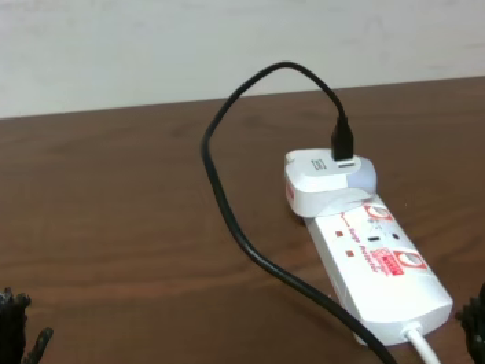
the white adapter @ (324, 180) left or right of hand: right
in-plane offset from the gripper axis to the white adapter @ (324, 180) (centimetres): right by 6.6 / down by 7.8
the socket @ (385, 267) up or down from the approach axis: down
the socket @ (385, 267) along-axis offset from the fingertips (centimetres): 17.2
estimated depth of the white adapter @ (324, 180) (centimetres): 33.9
